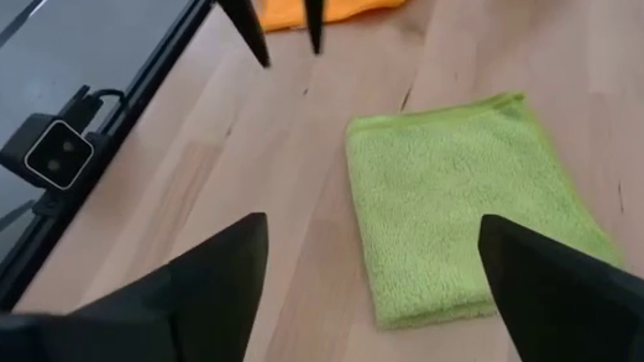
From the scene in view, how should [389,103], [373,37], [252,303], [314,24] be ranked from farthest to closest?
1. [373,37]
2. [389,103]
3. [314,24]
4. [252,303]

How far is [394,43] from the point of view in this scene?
0.379 metres

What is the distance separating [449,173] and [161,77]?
0.289 m

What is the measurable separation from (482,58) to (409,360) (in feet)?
0.870

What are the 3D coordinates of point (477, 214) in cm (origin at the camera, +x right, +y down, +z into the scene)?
(10.8, 2.3, 27.6)

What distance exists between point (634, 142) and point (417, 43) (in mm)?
198

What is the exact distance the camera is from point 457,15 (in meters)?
0.389

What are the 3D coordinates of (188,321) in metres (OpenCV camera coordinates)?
(-0.023, 0.024, 0.070)

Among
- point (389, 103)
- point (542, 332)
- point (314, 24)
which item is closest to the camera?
point (542, 332)

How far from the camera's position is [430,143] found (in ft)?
0.993

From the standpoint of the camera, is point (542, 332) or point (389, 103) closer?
point (542, 332)

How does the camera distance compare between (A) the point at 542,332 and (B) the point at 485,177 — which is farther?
(B) the point at 485,177

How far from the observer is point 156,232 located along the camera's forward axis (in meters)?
0.307

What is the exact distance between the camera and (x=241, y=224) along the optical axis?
0.337ft

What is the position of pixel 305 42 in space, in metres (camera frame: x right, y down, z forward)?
(-0.016, -0.137, 0.395)

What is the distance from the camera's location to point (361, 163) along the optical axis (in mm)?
303

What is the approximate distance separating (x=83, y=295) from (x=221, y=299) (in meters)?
0.259

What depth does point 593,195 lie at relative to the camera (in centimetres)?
27.8

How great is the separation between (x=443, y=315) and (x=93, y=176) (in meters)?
0.295

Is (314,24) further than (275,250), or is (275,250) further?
(275,250)

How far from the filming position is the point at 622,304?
0.203ft

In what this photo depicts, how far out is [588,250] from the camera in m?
0.251

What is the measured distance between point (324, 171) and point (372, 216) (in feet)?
0.185
